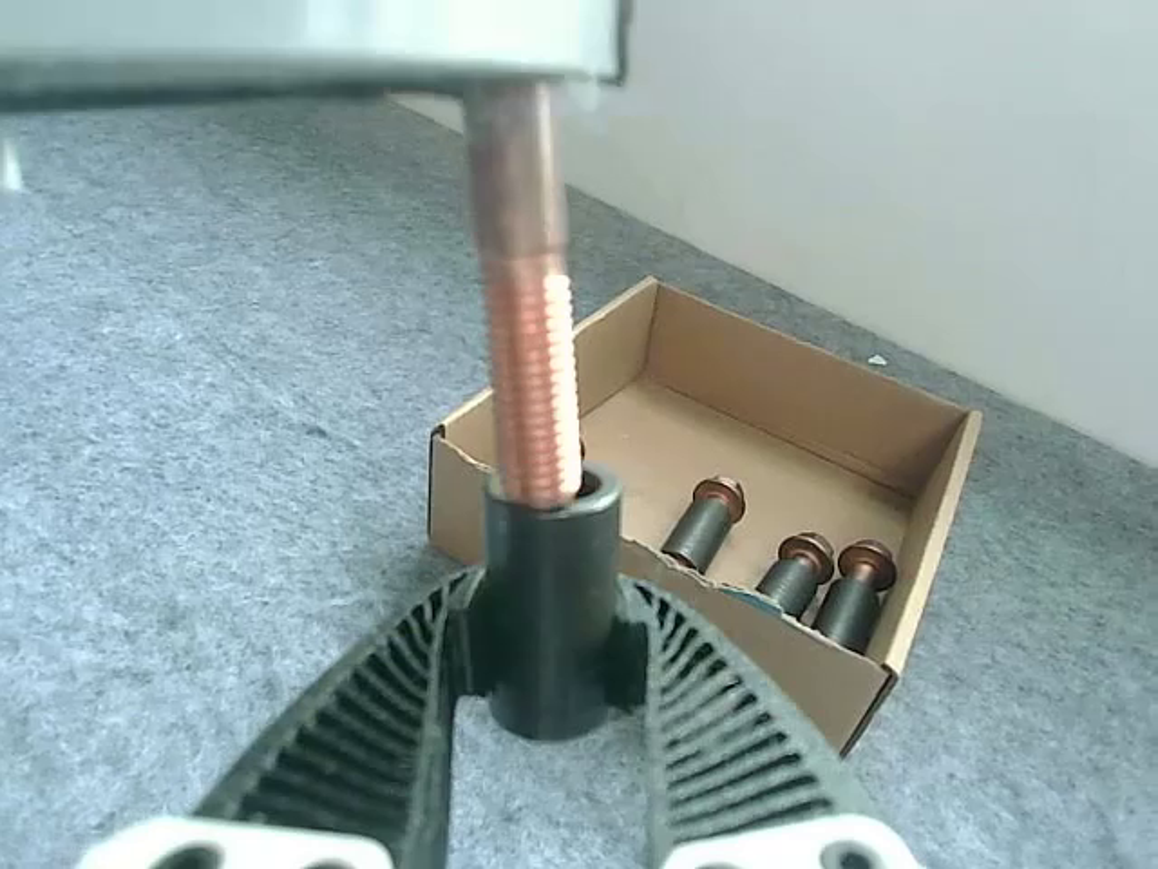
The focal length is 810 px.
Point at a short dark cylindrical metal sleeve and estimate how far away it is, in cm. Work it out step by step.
Position in the image: (552, 560)
Edge pixels: (489, 602), (616, 602)
Apparent size = 616 - 489 = 127 px
Real size: about 1.7 cm
Depth = focal length * real size / apparent size = 810 * 1.7 / 127 = 10.8 cm
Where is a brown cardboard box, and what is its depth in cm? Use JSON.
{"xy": [693, 393], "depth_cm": 37.3}
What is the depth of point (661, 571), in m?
0.229
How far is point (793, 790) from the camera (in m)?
0.081
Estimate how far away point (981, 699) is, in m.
0.274
